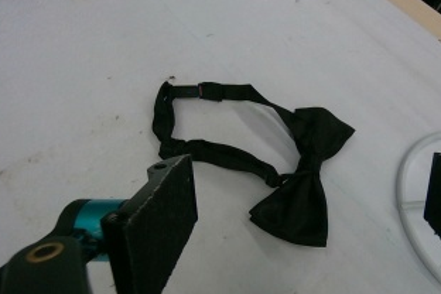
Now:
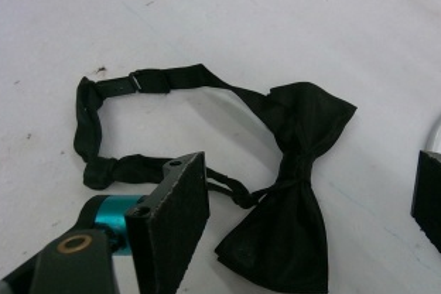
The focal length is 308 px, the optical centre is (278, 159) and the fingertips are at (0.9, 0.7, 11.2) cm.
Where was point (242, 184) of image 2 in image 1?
[274, 168]
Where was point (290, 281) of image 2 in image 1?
[300, 236]
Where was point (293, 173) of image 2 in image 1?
[309, 166]
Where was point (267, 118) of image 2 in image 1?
[294, 127]
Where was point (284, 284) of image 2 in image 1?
[296, 238]
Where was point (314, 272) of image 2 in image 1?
[320, 231]
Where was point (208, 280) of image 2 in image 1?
[241, 233]
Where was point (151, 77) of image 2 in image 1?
[213, 88]
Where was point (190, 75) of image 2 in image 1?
[240, 91]
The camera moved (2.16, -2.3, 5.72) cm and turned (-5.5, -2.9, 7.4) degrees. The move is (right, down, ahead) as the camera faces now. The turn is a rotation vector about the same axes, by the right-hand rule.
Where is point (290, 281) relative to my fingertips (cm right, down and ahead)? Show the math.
Match in image 1: (300, 236)
Lens distortion: small
Corrected for the turn = (300, 236) rotated by (5.5, 2.9, -7.4) degrees = (323, 201)
Parallax in y = 201 − 281 = -80 px
Pixels from centre = 201 − 159 = 42 px
Depth = (focal length × move down − pixels from centre × move ahead) ÷ parallax = (308 × (-2.3) − 42 × 5.72) ÷ (-80) = (-708.4 − 240.24) ÷ (-80) = -948.64 ÷ (-80) = 11.9 cm
Right of the camera = (x − centre x) × depth ÷ focal length = (290 − 278) × 11.9 ÷ 308 = 0.5 cm
Down from the camera = (y − centre y) × depth ÷ focal length = (281 − 159) × 11.9 ÷ 308 = 4.7 cm
Offset = (right, down, depth) − fingertips = (0.5, 4.7, 11.9) − (0.9, 0.7, 11.2) = (-0.4, 4.0, 0.7) cm
Would the fingertips close on that exact spot? no
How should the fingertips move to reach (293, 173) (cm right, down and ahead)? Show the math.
Match in image 1: (309, 166)
Lens distortion: small
Corrected for the turn = (309, 166) rotated by (5.5, 2.9, -7.4) degrees = (324, 131)
Parallax in y = 131 − 173 = -42 px
Pixels from centre = 131 − 159 = -28 px
Depth = (focal length × move down − pixels from centre × move ahead) ÷ parallax = (308 × (-2.3) − (-28) × 5.72) ÷ (-42) = (-708.4 − (-160.16)) ÷ (-42) = -548.24 ÷ (-42) = 13.1 cm
Right of the camera = (x − centre x) × depth ÷ focal length = (293 − 278) × 13.1 ÷ 308 = 0.6 cm
Down from the camera = (y − centre y) × depth ÷ focal length = (173 − 159) × 13.1 ÷ 308 = 0.6 cm
Offset = (right, down, depth) − fingertips = (0.6, 0.6, 13.1) − (0.9, 0.7, 11.2) = (-0.3, -0.1, 1.9) cm
Would the fingertips close on that exact spot? no
